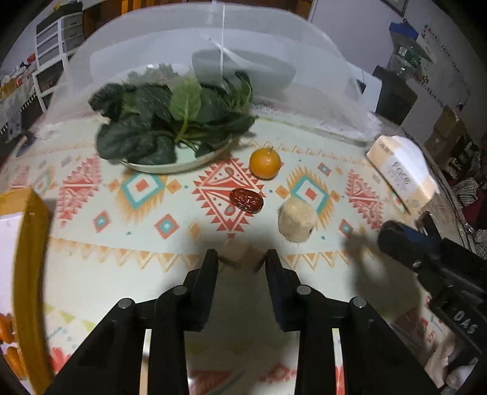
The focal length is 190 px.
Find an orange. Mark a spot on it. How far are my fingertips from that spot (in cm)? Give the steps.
Where the fingertips would meet: at (241, 254), depth ~ 13.1 cm
Orange: at (264, 163), depth ~ 18.4 cm
Forward = object depth - fingertip depth = 18.4 - 13.1 = 5.3 cm
Right of the fingertips ~ 2.3 cm
Down from the fingertips ~ -7.7 cm
Straight-line distance = sqrt(forward**2 + right**2 + down**2) = sqrt(5.3**2 + 2.3**2 + (-7.7)**2) = 9.6 cm
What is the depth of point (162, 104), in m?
0.158
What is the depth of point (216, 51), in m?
0.282
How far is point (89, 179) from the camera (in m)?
0.167
